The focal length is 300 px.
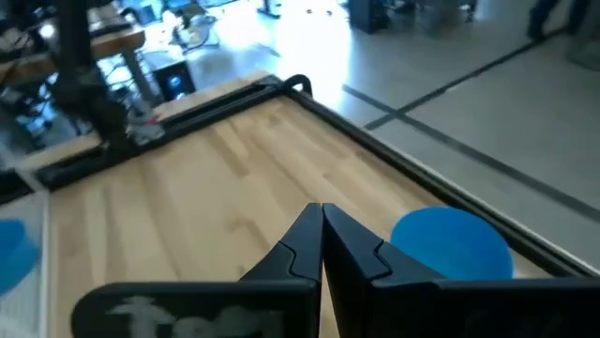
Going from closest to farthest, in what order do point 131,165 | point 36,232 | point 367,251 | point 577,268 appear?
1. point 367,251
2. point 577,268
3. point 36,232
4. point 131,165

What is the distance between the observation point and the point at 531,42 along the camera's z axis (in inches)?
108.20

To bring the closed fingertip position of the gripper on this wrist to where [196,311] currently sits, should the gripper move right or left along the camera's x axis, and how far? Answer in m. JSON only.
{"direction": "left", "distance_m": 0.022}

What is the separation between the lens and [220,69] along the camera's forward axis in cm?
322.8

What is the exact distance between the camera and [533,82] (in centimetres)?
224.9

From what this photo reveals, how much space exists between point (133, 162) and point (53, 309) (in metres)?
0.289

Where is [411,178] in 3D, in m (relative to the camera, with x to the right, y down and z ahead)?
(0.172, 0.018, 0.466)

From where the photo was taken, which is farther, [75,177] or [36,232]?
[75,177]

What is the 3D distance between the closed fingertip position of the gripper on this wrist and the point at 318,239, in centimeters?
3.2

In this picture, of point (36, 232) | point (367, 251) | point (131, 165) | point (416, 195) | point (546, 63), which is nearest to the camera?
point (367, 251)

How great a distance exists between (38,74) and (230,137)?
1.219 meters

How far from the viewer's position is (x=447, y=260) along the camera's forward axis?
0.354 metres

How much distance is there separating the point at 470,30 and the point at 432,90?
54.45 inches

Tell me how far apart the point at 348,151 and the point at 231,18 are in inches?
191.89

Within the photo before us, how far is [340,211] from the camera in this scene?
0.326ft

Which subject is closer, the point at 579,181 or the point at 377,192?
the point at 377,192

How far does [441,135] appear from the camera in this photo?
192.1 centimetres

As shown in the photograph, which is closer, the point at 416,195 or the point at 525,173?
the point at 416,195

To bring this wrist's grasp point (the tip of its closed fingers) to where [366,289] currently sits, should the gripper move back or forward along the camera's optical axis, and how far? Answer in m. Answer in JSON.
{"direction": "back", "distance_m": 0.046}

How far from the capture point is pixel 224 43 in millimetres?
3830

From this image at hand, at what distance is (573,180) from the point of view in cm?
152.6

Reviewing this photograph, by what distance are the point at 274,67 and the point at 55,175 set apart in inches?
107.58

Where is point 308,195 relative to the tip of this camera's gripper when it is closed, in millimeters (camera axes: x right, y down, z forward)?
(6, 25, 360)

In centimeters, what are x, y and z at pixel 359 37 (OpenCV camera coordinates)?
(68.5, -145.4, 340.9)

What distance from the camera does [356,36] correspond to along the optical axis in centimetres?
344.7

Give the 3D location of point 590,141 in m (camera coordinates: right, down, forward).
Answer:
(1.660, -0.146, 1.721)

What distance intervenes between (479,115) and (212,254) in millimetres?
2141
